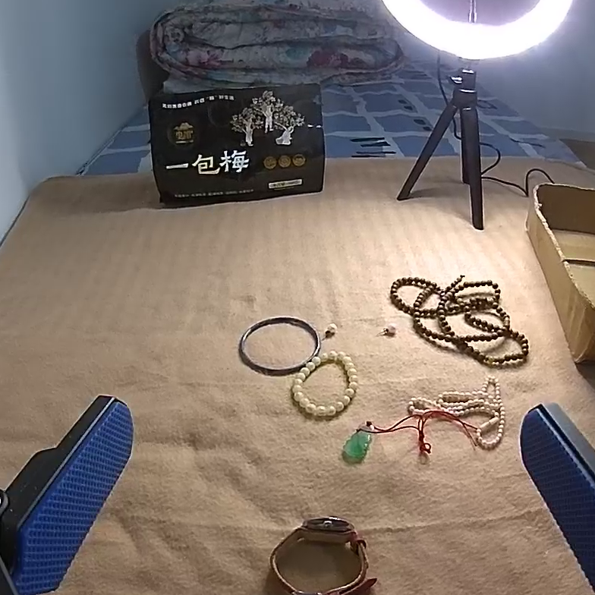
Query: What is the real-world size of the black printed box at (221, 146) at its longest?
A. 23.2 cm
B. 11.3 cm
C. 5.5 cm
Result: A
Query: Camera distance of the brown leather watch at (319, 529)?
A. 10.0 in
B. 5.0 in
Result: A
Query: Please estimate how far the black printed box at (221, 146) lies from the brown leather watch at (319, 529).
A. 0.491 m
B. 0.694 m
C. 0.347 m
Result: A
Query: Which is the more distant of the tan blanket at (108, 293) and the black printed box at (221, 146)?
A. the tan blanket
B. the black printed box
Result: B
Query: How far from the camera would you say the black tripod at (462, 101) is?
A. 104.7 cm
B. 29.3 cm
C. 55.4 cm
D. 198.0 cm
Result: C
